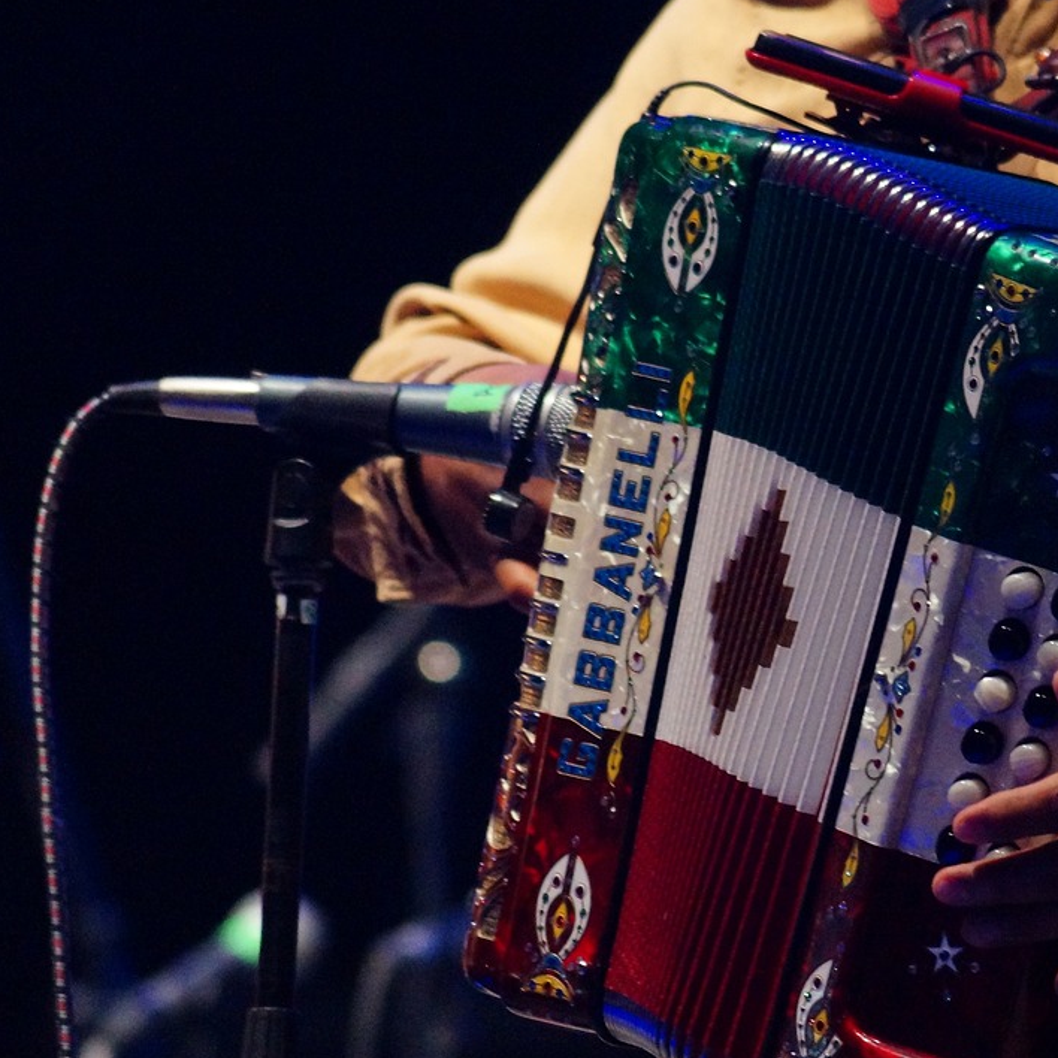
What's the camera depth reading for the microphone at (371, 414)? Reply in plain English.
The distance between the lens and the microphone at (371, 414) is 1.022 m.
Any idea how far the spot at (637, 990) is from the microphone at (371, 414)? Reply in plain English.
The straight-line distance between the spot at (637, 990) and the microphone at (371, 414) is 0.223 m.
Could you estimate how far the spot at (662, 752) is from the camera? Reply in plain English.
From the viewpoint of this photo, the spot at (662, 752) is 1.004 m away.
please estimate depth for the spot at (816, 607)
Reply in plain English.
The spot at (816, 607) has a depth from the camera of 0.946 m.
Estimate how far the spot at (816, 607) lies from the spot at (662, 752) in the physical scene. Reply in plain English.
The distance from the spot at (662, 752) to the spot at (816, 607) is 0.095 m.
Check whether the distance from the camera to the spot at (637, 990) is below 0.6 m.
no
